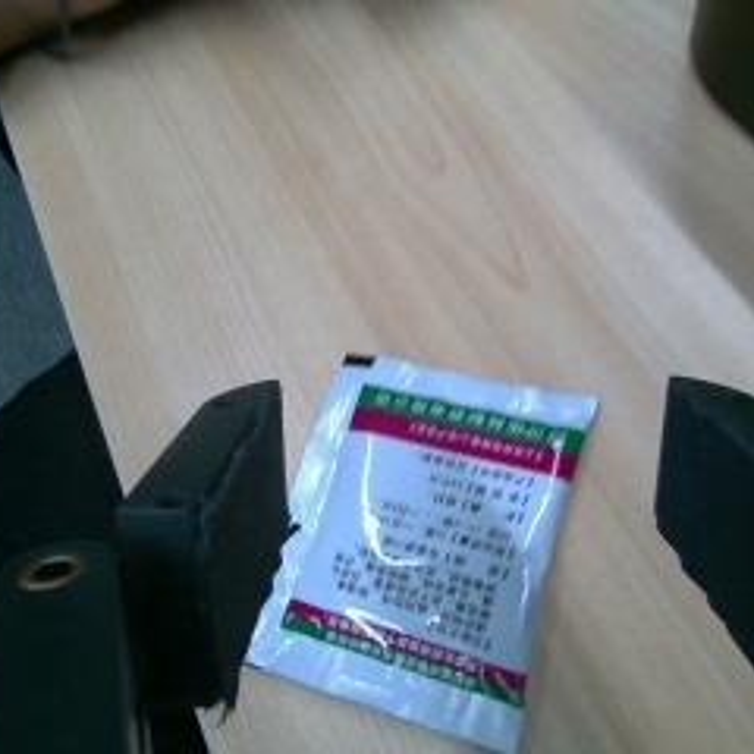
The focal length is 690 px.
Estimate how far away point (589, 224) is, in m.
0.192
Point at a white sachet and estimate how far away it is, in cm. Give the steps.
Location: (425, 532)
Edge pixels: (381, 708), (458, 375)
Apparent span = √((458 − 381)² + (708 − 375)²) = 342 px
Actual span ≈ 8.2 cm
Depth = focal length × actual span ÷ apparent span = 690 × 8.2 ÷ 342 = 16.5 cm
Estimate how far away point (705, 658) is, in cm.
14.5
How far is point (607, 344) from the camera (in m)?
0.178
